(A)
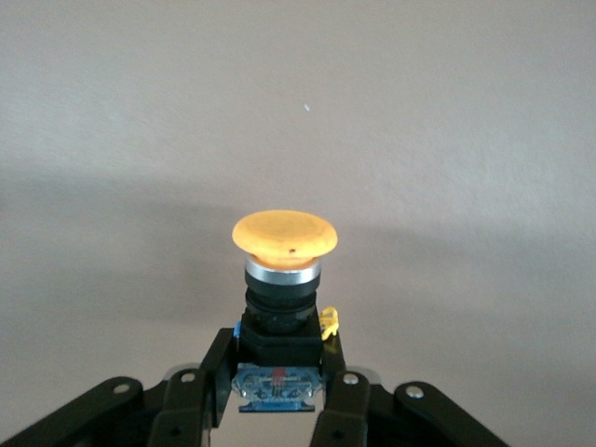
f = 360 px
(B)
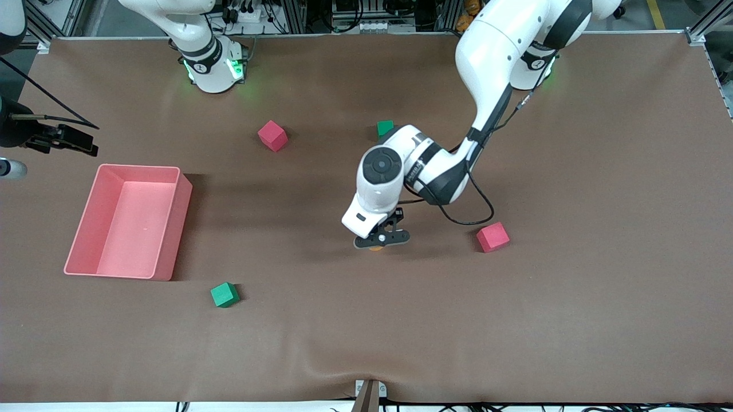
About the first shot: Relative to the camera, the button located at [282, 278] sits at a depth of 0.125 m.
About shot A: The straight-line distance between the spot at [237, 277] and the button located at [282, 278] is 0.141 m.
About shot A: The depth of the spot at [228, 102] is 0.245 m.
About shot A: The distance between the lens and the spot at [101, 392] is 0.107 m.
